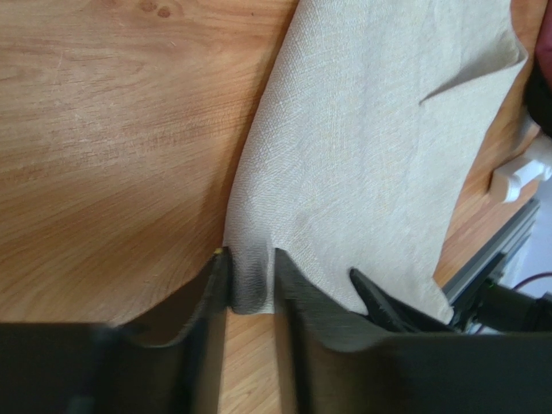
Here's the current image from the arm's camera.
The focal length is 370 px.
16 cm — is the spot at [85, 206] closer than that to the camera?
Yes.

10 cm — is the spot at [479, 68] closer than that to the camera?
No.

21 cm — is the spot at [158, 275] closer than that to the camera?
Yes.

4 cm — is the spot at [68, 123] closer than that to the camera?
No.

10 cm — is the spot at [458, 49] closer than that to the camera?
No.

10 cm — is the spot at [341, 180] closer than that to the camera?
No.

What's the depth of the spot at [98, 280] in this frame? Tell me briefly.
Depth: 12.0 cm.

